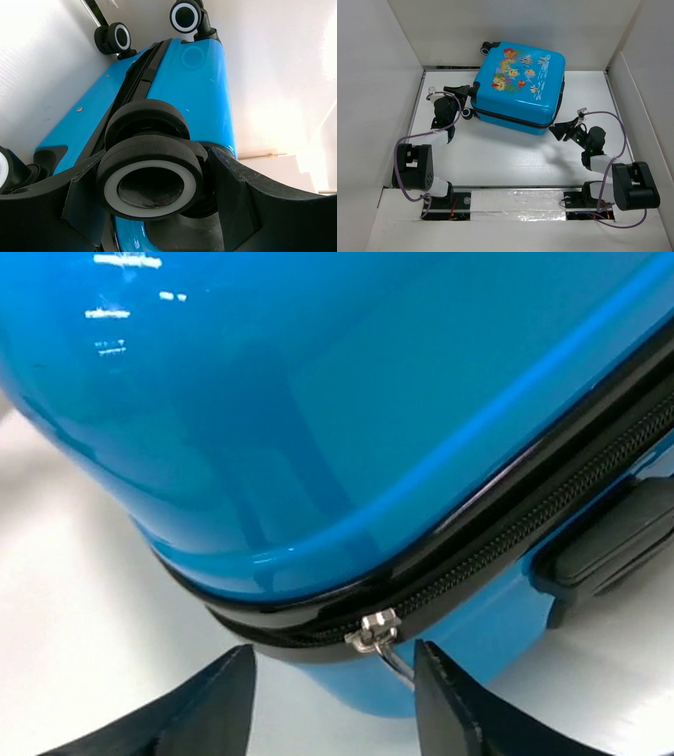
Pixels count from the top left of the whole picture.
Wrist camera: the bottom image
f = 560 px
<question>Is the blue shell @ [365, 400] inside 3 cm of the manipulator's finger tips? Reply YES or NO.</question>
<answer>NO</answer>
